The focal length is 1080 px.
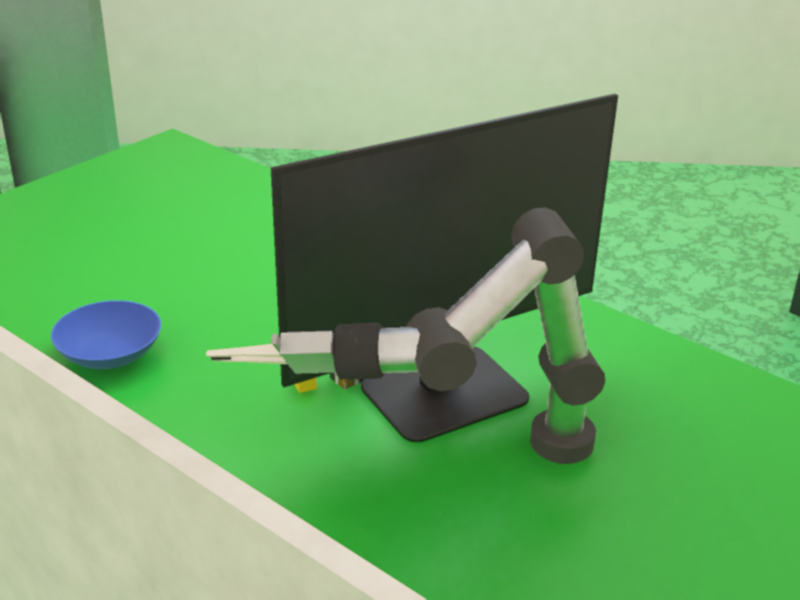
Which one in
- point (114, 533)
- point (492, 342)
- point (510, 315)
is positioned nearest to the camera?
point (114, 533)

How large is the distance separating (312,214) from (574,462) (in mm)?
512

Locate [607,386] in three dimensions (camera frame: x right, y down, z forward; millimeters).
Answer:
(322, 134, 1681)

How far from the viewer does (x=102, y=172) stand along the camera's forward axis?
228.9 cm

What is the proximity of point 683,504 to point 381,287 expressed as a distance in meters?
0.502

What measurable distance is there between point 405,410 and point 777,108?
9.422 feet

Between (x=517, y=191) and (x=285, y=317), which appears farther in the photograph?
(x=517, y=191)

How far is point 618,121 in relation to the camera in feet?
13.217

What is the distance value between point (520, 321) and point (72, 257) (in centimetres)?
82.6

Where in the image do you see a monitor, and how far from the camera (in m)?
(433, 239), 1.490 m

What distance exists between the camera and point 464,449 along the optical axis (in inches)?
60.94

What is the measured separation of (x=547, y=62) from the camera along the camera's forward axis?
3921 millimetres

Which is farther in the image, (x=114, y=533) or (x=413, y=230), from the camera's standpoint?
(x=413, y=230)

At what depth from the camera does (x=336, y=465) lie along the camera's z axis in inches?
59.60

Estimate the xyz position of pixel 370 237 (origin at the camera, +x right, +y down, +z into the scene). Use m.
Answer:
(-0.039, -0.083, 1.433)

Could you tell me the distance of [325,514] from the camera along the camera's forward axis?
1431 millimetres

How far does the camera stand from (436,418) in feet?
5.219

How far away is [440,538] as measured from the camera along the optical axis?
4.585 ft
